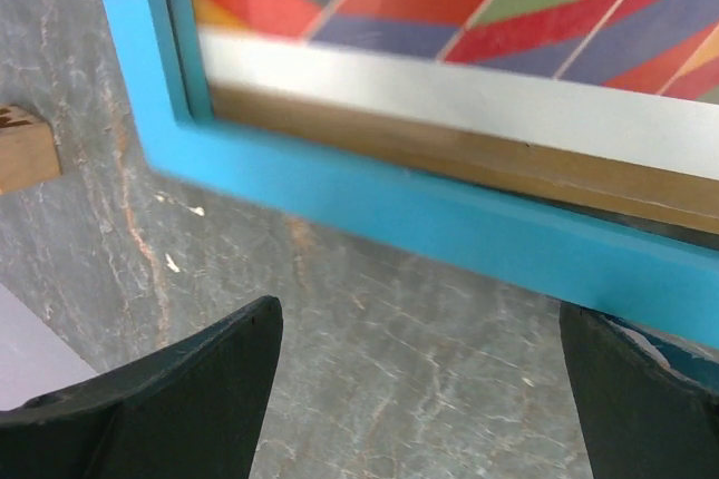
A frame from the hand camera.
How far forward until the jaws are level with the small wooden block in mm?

~97 mm

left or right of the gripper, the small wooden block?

Left

